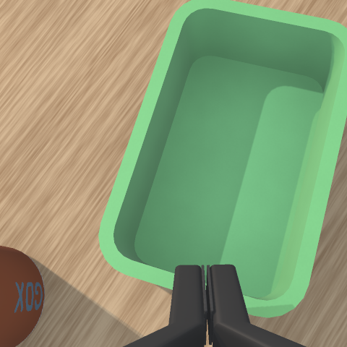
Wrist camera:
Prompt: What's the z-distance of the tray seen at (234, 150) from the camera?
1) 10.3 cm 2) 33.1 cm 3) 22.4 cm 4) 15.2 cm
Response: 3) 22.4 cm

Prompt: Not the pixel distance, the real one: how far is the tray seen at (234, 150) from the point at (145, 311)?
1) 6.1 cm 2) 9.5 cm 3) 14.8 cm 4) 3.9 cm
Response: 2) 9.5 cm

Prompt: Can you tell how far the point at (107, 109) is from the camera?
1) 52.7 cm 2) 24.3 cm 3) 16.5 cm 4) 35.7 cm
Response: 2) 24.3 cm

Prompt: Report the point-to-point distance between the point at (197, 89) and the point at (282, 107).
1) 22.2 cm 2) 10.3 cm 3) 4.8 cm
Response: 3) 4.8 cm

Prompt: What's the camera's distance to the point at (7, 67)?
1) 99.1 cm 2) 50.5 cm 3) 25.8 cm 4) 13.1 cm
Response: 3) 25.8 cm

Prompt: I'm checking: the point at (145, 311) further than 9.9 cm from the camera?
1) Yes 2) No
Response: 1) Yes

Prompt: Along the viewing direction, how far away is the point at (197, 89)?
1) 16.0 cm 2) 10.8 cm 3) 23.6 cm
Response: 3) 23.6 cm

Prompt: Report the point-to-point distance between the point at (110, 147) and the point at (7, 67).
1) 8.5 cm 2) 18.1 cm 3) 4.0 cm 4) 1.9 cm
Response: 1) 8.5 cm

